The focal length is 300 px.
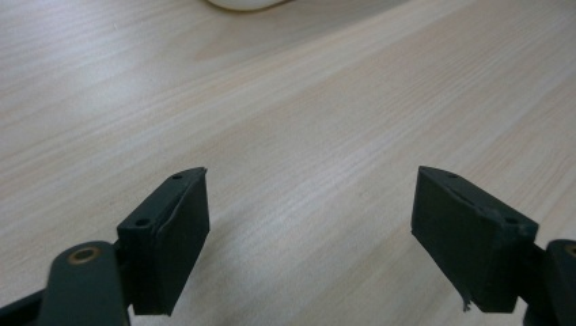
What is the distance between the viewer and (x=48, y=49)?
16.0 cm

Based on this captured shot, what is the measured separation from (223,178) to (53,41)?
13.4 cm

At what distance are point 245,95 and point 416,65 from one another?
0.336 ft

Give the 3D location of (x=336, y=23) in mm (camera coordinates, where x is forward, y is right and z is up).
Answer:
(190, 31, 90)

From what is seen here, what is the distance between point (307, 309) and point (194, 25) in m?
0.169

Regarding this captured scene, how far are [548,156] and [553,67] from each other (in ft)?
0.251

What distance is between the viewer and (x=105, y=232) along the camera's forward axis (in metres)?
0.110

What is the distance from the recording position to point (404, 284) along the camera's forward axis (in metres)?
0.107

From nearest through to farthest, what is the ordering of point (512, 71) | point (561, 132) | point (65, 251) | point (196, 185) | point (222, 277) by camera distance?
point (65, 251) → point (196, 185) → point (222, 277) → point (561, 132) → point (512, 71)

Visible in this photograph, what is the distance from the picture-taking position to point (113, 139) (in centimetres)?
13.2

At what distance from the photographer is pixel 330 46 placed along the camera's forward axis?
0.580 feet

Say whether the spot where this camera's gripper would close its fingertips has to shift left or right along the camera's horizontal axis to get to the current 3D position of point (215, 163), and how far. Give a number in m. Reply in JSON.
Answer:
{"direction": "left", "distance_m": 0.041}

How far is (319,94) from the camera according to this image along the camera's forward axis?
0.155 m

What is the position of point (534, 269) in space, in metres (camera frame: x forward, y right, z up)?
(0.062, 0.053, -0.023)

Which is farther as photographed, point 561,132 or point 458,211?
point 561,132

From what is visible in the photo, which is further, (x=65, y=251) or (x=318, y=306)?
(x=318, y=306)

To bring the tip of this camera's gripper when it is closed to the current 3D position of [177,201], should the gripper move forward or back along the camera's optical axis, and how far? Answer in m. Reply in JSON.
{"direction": "back", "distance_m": 0.040}

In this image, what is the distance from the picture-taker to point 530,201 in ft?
0.426

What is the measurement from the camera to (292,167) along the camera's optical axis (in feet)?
0.428

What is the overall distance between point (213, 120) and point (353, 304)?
99mm

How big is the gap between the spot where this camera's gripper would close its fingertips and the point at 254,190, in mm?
26

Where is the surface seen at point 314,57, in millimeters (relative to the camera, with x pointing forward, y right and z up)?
(171, 15, 61)

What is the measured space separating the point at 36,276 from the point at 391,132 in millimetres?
154

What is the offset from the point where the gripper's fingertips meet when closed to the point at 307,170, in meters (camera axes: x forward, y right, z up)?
(0.017, -0.001, 0.004)

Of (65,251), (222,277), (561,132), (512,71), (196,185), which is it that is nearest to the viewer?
(65,251)

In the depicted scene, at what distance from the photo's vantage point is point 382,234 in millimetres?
117

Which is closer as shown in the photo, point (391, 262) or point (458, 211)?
point (458, 211)
